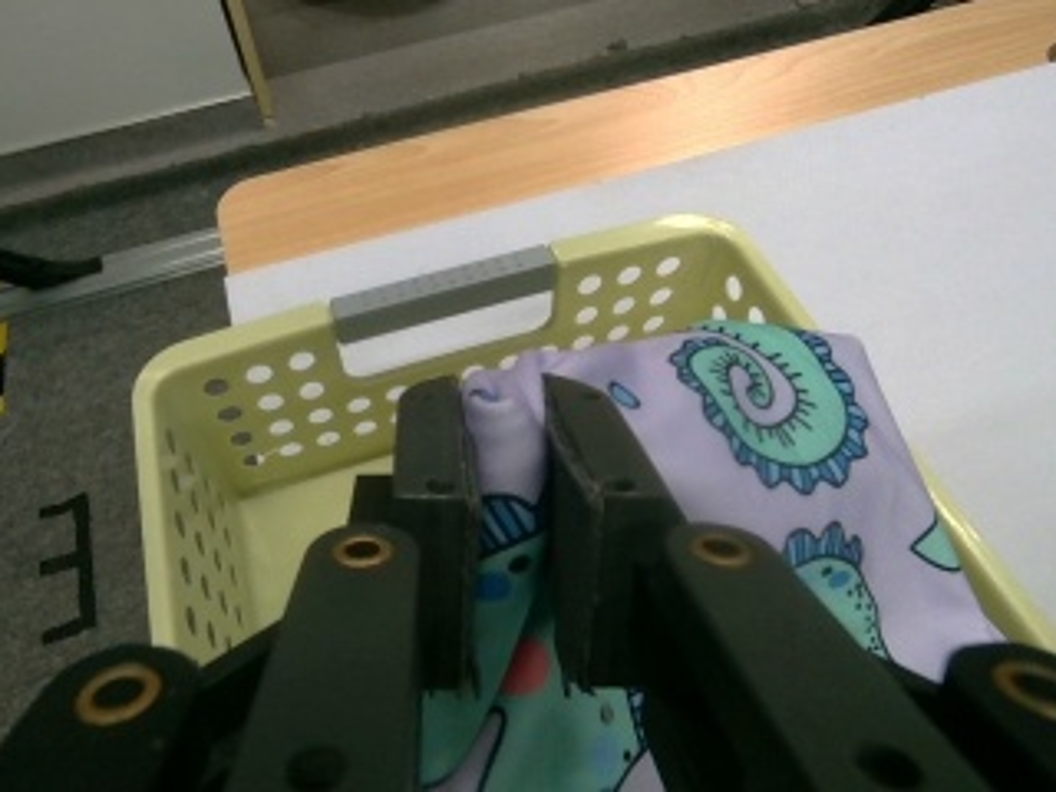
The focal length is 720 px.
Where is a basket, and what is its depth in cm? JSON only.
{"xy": [262, 427], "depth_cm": 26.3}
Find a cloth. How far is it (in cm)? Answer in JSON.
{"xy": [754, 407], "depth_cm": 12.9}
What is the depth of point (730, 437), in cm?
12.3
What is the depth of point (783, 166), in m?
0.381
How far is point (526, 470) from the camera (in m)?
0.095
